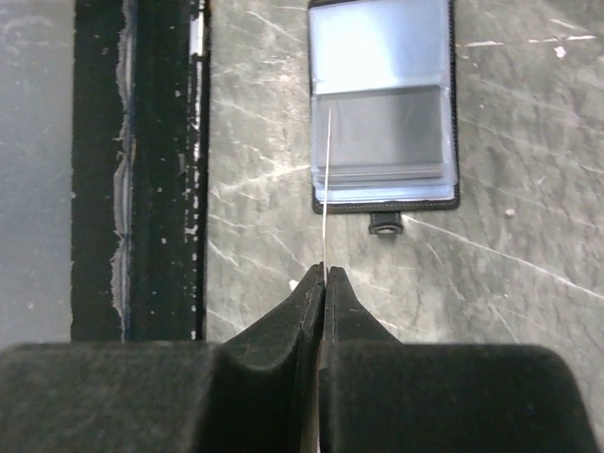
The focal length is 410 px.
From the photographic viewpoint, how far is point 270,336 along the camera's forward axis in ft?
0.274

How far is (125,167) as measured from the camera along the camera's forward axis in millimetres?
347

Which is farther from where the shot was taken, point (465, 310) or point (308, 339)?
point (465, 310)

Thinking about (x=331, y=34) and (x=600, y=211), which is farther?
(x=331, y=34)

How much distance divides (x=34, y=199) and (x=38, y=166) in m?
0.029

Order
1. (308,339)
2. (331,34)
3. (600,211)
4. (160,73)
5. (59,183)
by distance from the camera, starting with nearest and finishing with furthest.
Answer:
(308,339), (600,211), (331,34), (160,73), (59,183)

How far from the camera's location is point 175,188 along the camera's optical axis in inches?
13.31

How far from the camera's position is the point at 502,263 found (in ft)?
0.868

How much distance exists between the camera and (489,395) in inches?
1.16

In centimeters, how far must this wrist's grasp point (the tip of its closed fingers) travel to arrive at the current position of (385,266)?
14.8

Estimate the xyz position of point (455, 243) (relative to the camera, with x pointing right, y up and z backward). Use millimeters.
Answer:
(106, -11, -274)

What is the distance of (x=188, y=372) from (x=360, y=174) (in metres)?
0.255

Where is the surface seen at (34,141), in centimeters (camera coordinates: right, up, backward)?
(-23.0, 7.4, -37.5)

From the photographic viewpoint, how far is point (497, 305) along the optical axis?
0.265 metres

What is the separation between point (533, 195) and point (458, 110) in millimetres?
77

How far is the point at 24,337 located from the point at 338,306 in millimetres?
380

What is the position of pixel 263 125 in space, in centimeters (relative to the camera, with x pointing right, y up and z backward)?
(-2.8, 7.7, -31.6)

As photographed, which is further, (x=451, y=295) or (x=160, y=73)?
(x=160, y=73)

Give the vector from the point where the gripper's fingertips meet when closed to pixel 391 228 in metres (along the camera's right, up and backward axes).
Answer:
(0.053, 0.016, -0.132)

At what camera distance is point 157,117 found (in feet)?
1.124

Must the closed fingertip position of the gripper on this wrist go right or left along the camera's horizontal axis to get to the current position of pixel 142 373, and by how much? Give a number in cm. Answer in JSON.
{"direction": "left", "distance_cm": 2.2}

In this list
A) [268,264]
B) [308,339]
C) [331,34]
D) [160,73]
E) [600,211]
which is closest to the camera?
[308,339]

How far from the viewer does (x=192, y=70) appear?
13.13 inches

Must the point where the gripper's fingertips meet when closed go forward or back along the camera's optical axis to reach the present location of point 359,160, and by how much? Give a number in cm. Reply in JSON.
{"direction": "forward", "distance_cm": 12.9}

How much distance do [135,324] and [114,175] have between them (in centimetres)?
12.2

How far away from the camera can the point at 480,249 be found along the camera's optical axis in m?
0.269
